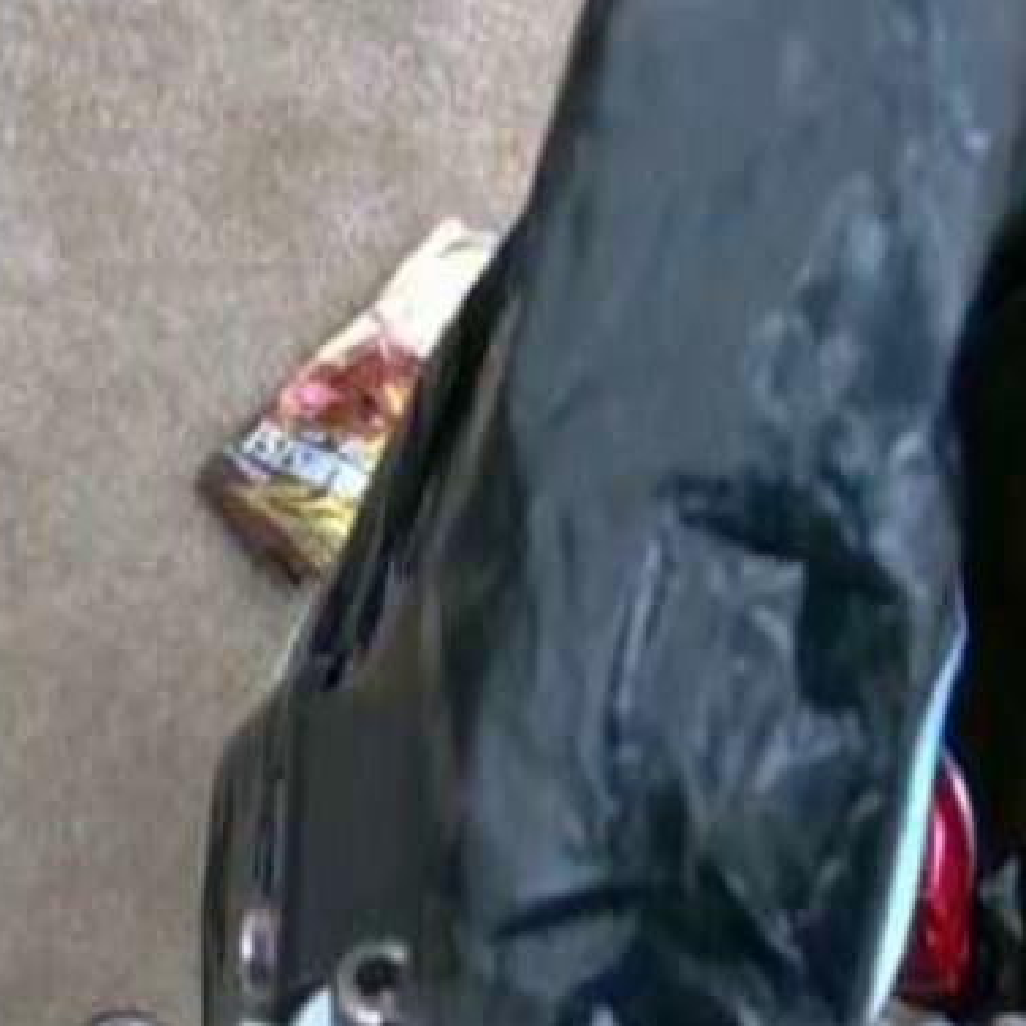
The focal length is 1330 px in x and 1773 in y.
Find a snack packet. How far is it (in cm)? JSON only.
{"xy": [324, 438], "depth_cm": 58.2}
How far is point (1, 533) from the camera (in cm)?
54.0
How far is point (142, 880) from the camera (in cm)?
51.6
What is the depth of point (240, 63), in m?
0.649
